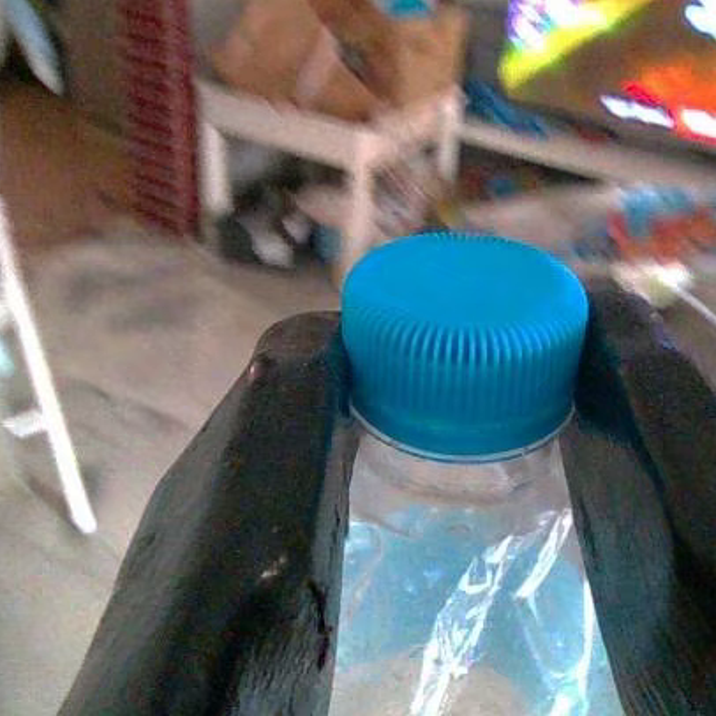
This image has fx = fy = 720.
- Quick check: how far is the blue cap @ x=462, y=323 from the bottle @ x=466, y=611?
[1] 73 millimeters [2] 50 millimeters
- 2
- Estimate the blue cap's real width, not how big it looks in the image.
[1] 27 millimeters [2] 51 millimeters [3] 14 millimeters
- 1
- Find the depth of the bottle @ x=466, y=611.
[1] 28 millimeters [2] 15 millimeters [3] 54 millimeters [4] 104 millimeters
- 4
- Need depth of the blue cap from the camera.
[1] 23 millimeters [2] 79 millimeters [3] 146 millimeters [4] 42 millimeters
- 2
